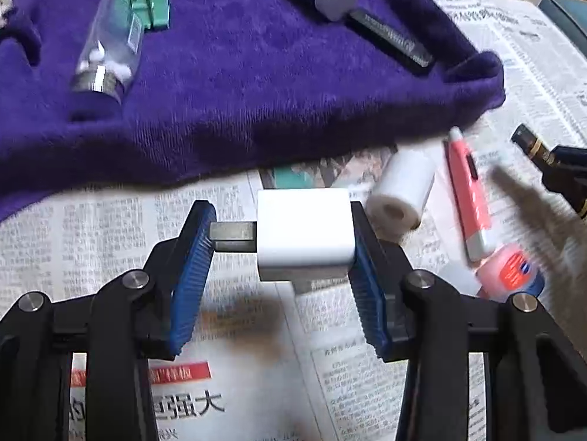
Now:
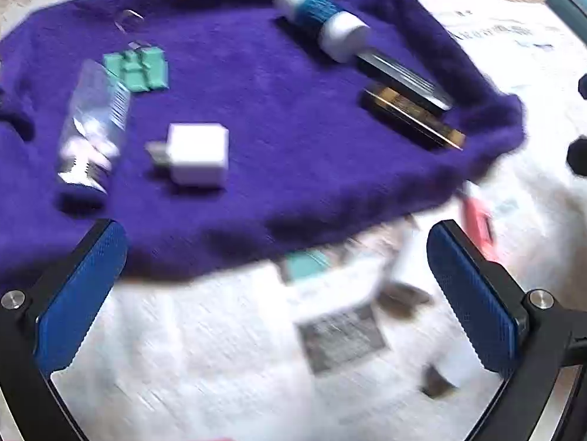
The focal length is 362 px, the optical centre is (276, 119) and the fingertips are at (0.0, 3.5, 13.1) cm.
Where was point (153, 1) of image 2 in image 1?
out of view
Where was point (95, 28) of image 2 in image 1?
out of view
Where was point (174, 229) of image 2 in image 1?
[167, 122]
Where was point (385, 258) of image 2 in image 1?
[369, 183]
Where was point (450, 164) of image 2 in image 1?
[430, 98]
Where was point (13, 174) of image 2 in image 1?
[14, 77]
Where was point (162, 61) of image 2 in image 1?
[167, 5]
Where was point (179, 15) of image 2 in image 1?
out of view
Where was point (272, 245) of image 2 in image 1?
[259, 153]
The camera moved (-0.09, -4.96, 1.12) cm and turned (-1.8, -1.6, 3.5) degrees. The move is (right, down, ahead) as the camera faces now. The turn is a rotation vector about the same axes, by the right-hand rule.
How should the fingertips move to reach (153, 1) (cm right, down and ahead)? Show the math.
Same point in image 1: out of view, so can't triangulate
Depth by eye ≈ 27.3 cm
Right of the camera ≈ -10.1 cm
Down from the camera ≈ -9.7 cm
From the fingertips = (right, down, depth) - fingertips = (-10.1, -9.7, 27.3) - (0.0, 3.5, 13.1) = (-10.1, -13.2, 14.2) cm
Between the fingers? no
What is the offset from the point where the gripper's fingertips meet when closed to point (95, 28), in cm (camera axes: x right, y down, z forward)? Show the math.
Same point in image 1: out of view, so can't triangulate
Depth by eye ≈ 26.2 cm
Right of the camera ≈ -14.8 cm
Down from the camera ≈ -7.5 cm
From the fingertips = (right, down, depth) - fingertips = (-14.8, -7.5, 26.2) - (0.0, 3.5, 13.1) = (-14.8, -11.0, 13.1) cm
Between the fingers? no
